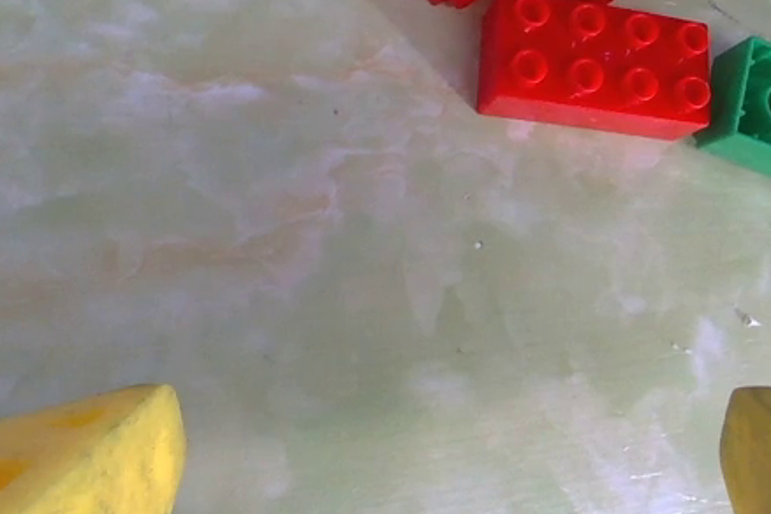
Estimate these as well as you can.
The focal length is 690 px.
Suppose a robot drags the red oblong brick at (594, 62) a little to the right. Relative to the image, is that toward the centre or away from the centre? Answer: away from the centre
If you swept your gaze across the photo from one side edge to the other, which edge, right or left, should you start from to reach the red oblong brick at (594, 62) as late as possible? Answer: left
